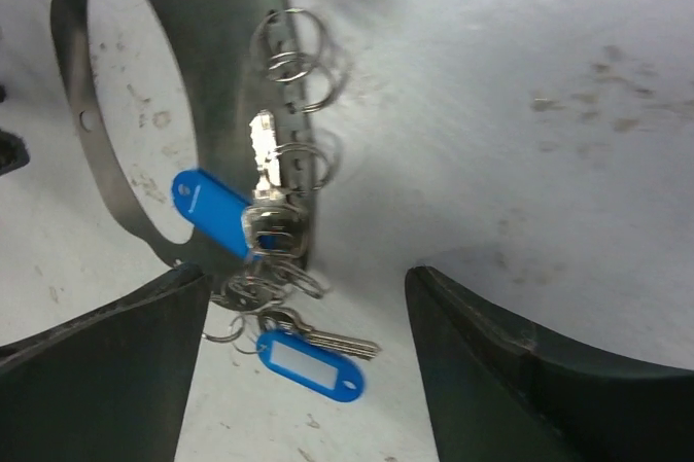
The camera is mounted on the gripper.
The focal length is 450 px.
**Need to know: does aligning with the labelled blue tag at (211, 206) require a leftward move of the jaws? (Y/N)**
Y

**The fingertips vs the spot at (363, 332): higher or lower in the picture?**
In the picture, the fingertips appear higher than the spot at (363, 332).

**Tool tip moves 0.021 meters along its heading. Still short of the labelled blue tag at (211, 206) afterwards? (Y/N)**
Y

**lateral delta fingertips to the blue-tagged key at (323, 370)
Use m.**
For the fingers to line up with the blue-tagged key at (323, 370), the hand should shift 0.006 meters to the right.

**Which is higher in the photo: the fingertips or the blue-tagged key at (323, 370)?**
The fingertips are higher in the photo.

